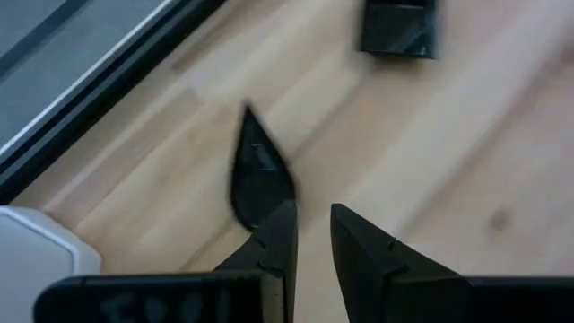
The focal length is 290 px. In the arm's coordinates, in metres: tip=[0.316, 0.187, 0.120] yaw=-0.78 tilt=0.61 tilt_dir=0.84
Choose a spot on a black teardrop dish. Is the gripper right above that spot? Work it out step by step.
Black teardrop dish: at (258, 170)
Spot straight below the gripper: (309, 227)
Offset right in the picture ≈ -0.035 m
Offset up in the picture ≈ 0.038 m
Picture right, in the arm's axes = (cos(yaw), sin(yaw)) = (cos(-0.78), sin(-0.78)) = (0.711, -0.703)
Picture up, in the arm's axes = (-sin(yaw), cos(yaw)) = (0.703, 0.711)
Move = offset right × picture right + offset up × picture up = -0.035 × (0.711, -0.703) + 0.038 × (0.703, 0.711) = (0.002, 0.052) m
New position = tip + move = (0.316, 0.187) + (0.002, 0.052) = (0.318, 0.239) m
Distance to move = √(0.002² + 0.052²) = 0.052 m
Lined up (within 0.02 m)? 0.052 ≥ 0.02, so no
